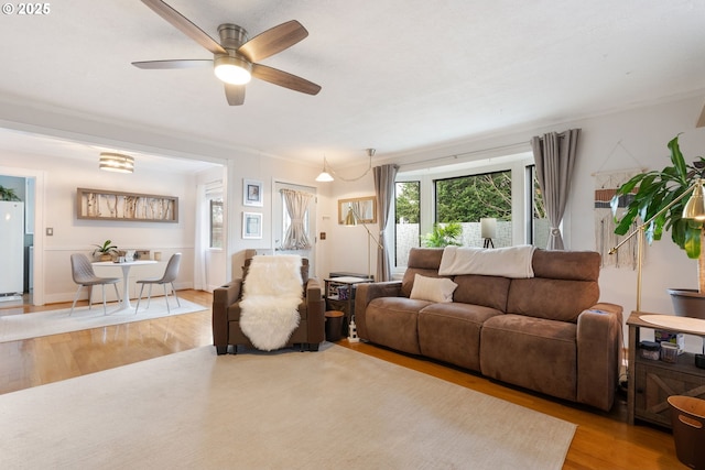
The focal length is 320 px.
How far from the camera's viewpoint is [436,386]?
2418 mm

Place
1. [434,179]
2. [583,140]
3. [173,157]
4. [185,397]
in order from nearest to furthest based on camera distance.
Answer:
1. [185,397]
2. [583,140]
3. [173,157]
4. [434,179]

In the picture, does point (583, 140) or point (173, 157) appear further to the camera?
point (173, 157)

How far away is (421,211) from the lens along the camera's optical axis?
5211 mm

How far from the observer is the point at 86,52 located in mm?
2371

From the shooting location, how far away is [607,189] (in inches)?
131

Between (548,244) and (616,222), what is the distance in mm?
713

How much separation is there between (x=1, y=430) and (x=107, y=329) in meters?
2.27

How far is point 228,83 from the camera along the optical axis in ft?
7.63

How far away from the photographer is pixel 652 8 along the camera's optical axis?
1.86 meters

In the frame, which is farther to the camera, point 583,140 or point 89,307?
point 89,307

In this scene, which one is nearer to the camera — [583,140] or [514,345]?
[514,345]

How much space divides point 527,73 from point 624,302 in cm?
247

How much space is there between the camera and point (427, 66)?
2.54 m

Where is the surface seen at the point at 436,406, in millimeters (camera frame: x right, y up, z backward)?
(552, -1126, -2129)

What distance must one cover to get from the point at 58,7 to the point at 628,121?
15.3 ft

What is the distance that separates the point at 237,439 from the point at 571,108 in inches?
160

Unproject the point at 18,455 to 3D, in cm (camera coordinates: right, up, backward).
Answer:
(-166, -109, -161)

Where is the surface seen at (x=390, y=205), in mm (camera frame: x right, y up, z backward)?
(607, 475, -5191)

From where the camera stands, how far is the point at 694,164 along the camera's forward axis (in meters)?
2.72

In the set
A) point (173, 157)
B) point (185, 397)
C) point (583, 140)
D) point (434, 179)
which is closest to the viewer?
point (185, 397)

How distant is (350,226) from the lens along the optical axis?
5.73 meters

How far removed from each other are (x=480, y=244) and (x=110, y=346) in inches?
179
